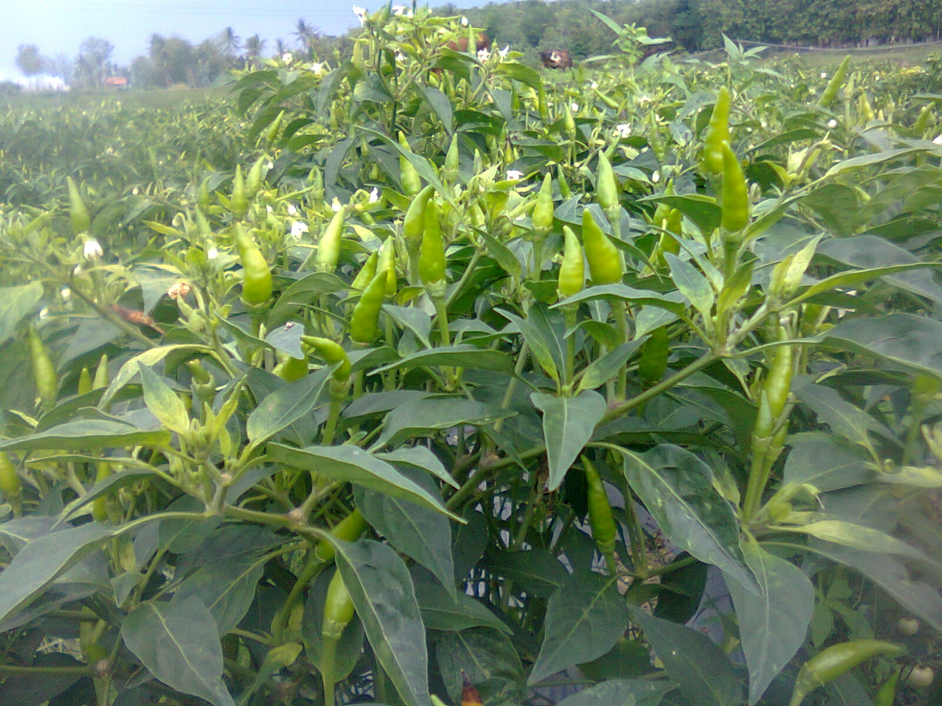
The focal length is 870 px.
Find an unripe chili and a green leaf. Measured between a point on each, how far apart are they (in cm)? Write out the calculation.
Unripe chili: at (733, 197), depth: about 33.9 cm
Green leaf: at (355, 472), depth: about 28.1 cm
Offset across the image: about 17.2 cm
Depth offset = 33.9 - 28.1 = 5.8 cm
Distance = sqrt(offset across the image^2 + depth offset^2) = sqrt(17.2^2 + 5.8^2) = 18.2 cm
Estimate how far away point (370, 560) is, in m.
0.347
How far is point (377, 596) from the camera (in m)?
0.338
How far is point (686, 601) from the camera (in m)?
0.473
